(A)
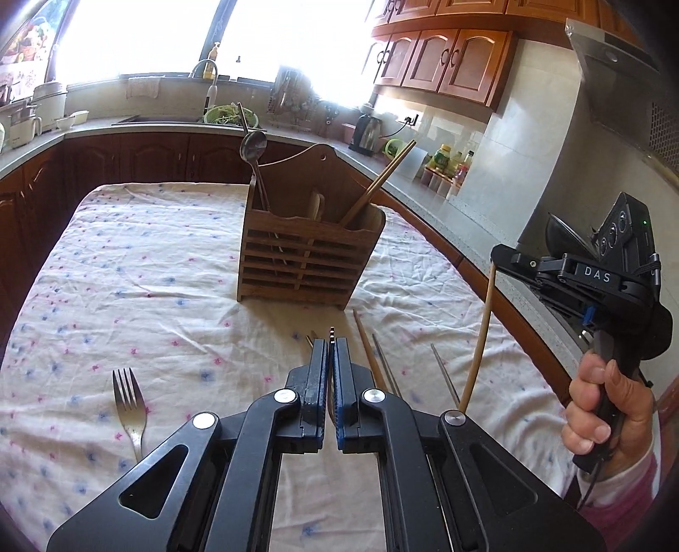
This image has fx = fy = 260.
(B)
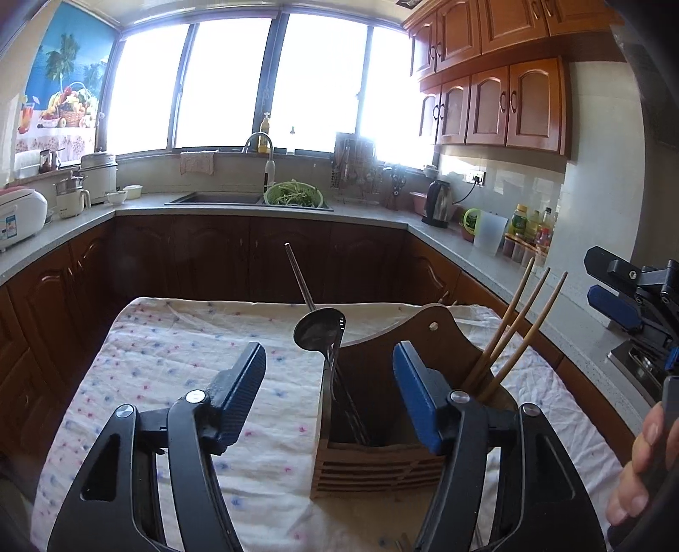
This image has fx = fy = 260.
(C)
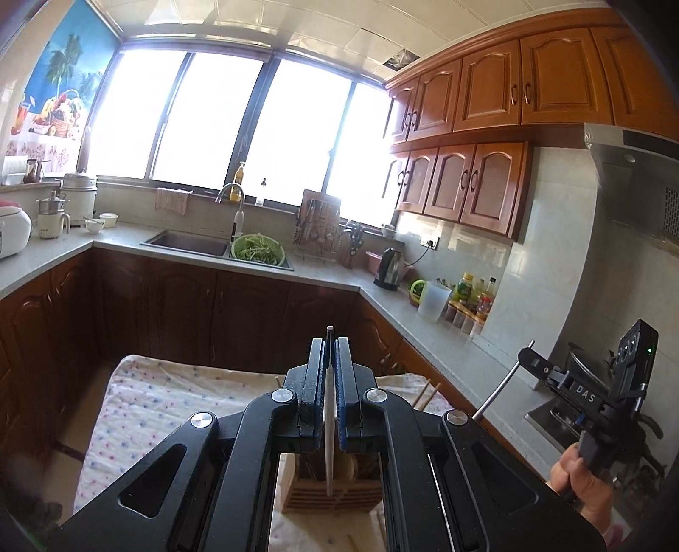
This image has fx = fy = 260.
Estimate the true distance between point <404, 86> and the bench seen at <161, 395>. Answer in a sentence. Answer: Measured in 3D, the distance from point <404, 86> to the bench seen at <161, 395> is 210.7 cm.
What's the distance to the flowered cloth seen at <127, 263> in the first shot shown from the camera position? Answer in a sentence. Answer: From where the picture was taken, the flowered cloth seen at <127, 263> in the first shot shown is about 27.8 cm away.
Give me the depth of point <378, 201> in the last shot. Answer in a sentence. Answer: Relative to the camera, point <378, 201> in the last shot sits at a depth of 190.6 cm.
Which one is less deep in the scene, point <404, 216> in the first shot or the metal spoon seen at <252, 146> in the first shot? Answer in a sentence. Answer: Between point <404, 216> in the first shot and the metal spoon seen at <252, 146> in the first shot, the lens is nearest to the metal spoon seen at <252, 146> in the first shot.
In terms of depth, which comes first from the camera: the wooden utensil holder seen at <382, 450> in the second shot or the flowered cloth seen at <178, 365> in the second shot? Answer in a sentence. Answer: When the wooden utensil holder seen at <382, 450> in the second shot and the flowered cloth seen at <178, 365> in the second shot are compared by distance to the camera, the closer is the wooden utensil holder.
